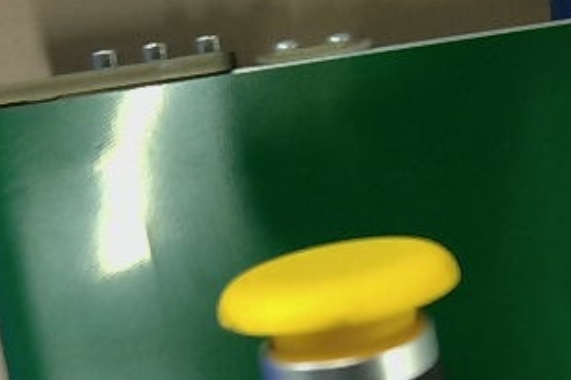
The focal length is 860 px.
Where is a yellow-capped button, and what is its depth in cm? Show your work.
Pixel: (346, 298)
Edge pixels: (221, 325), (458, 277)
Size in pixels = sqrt((458 - 221)**2 + (325 - 277)**2) = 242 px
Actual size ~ 4.6 cm
Distance from the camera = focal length * actual size / size in pixels = 860 * 4.6 / 242 = 16.3 cm
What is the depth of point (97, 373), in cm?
24.6
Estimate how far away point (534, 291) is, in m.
0.247
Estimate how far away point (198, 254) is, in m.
0.242
